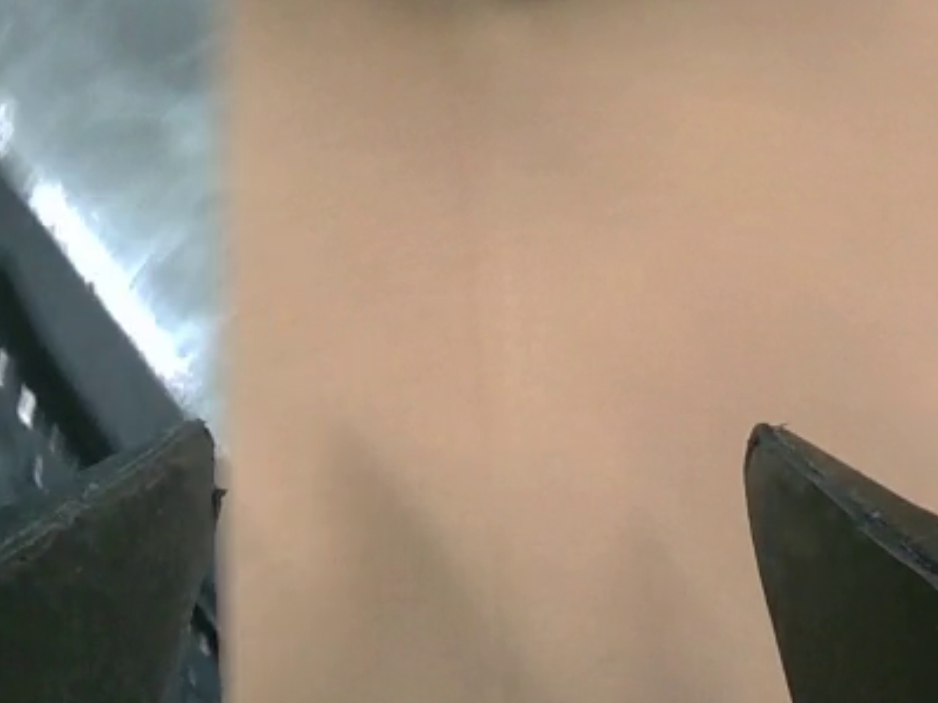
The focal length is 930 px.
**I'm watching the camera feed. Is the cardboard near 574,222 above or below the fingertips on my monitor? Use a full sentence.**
The cardboard near 574,222 appears above the fingertips in the picture.

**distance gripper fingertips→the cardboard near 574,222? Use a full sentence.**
From the fingertips, the distance to the cardboard near 574,222 comes to 8.5 cm.

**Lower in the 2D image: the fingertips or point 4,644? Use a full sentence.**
In the 2D image, point 4,644 appears lower than the fingertips.

